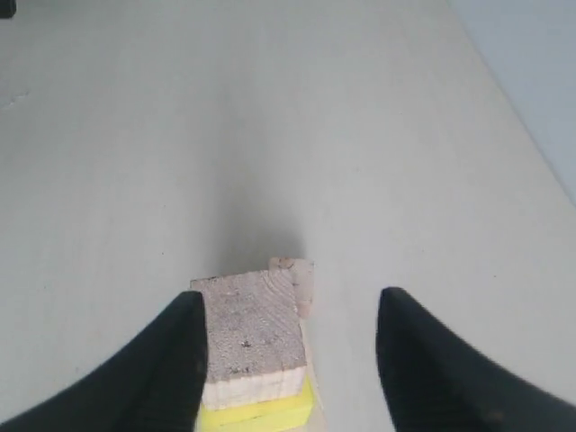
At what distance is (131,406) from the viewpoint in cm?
6.7

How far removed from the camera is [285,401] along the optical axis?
231mm

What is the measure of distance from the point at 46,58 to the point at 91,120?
149 mm

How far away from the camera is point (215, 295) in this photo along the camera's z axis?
0.210m

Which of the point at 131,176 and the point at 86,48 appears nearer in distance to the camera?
the point at 131,176

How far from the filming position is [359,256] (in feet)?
1.477

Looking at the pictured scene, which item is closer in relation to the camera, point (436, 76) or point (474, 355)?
point (474, 355)

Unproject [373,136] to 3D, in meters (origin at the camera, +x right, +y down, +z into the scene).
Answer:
(0.109, -0.077, 0.555)

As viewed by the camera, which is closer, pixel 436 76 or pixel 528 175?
pixel 528 175

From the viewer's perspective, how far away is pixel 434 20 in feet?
2.356

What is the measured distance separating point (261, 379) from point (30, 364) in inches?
11.09

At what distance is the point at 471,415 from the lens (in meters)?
0.065

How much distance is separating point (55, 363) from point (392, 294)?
365 mm

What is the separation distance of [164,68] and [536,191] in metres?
0.497

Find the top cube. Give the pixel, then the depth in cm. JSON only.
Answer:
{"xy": [250, 337], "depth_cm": 19.9}

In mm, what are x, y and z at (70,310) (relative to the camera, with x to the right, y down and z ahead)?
(-196, 102, 406)

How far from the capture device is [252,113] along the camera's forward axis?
0.569 metres

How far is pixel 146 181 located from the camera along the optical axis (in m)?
0.497
